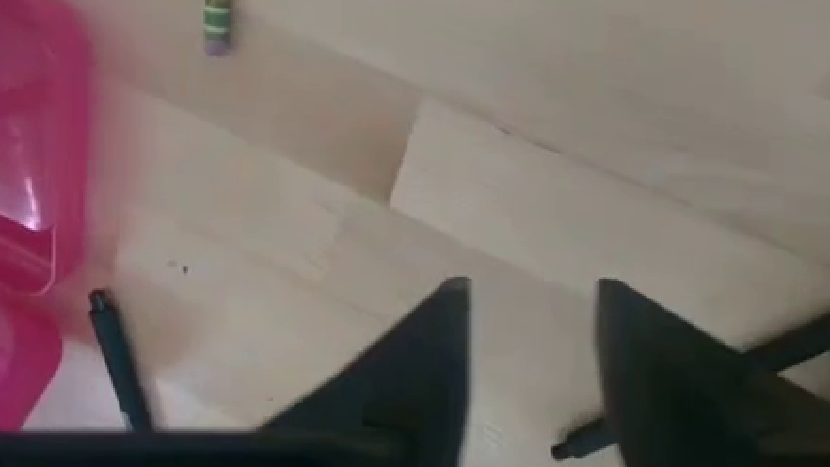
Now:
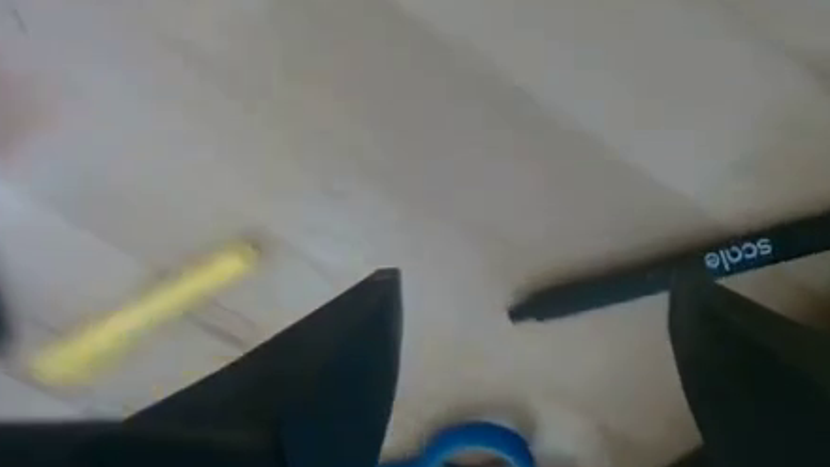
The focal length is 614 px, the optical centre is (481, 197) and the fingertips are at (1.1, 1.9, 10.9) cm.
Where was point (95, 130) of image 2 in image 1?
[237, 338]
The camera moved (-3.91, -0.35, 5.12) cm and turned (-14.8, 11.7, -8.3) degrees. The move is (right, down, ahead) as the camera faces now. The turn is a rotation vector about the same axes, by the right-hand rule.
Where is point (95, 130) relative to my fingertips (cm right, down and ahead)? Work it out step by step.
Match in image 1: (237, 338)
Lens distortion: small, but the point shifts too little to triangulate reliably
Estimated depth ≈ 19.0 cm
Right of the camera ≈ -12.1 cm
Down from the camera ≈ -2.1 cm
Offset = (right, down, depth) - fingertips = (-12.1, -2.1, 19.0) - (1.1, 1.9, 10.9) = (-13.2, -4.0, 8.1) cm
Is that point where the fingertips would close? no
